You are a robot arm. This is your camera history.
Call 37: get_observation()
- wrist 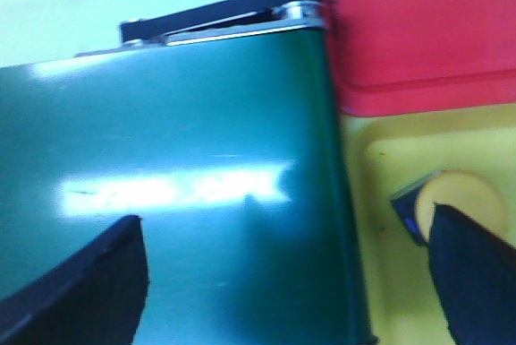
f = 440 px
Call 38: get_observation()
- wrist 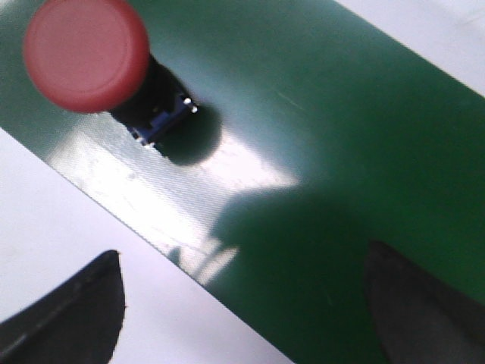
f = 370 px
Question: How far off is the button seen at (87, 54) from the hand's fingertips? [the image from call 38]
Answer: 3.1 inches

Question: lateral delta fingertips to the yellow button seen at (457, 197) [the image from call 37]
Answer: right: 2.9 inches

